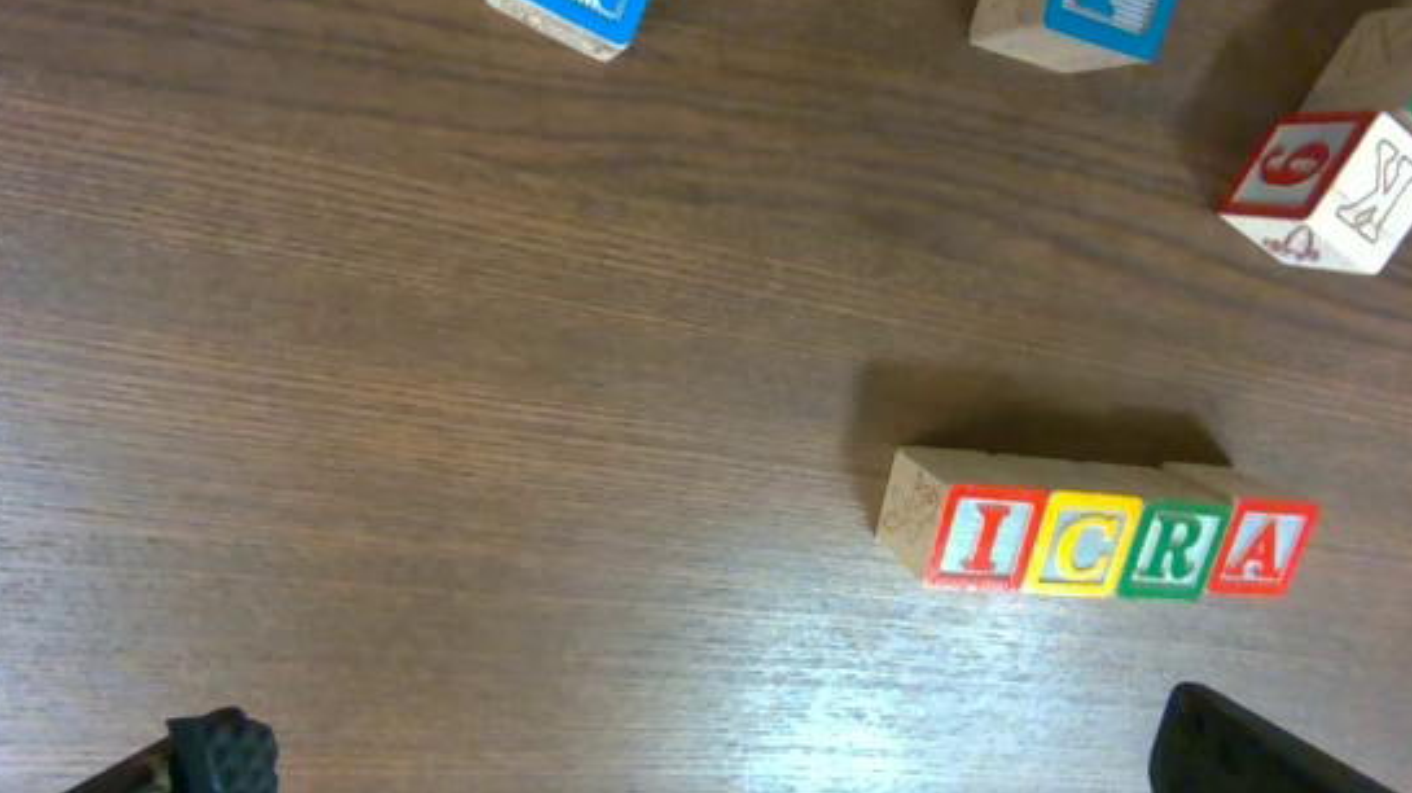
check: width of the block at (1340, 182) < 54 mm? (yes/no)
Yes
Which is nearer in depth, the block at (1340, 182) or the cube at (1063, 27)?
The cube
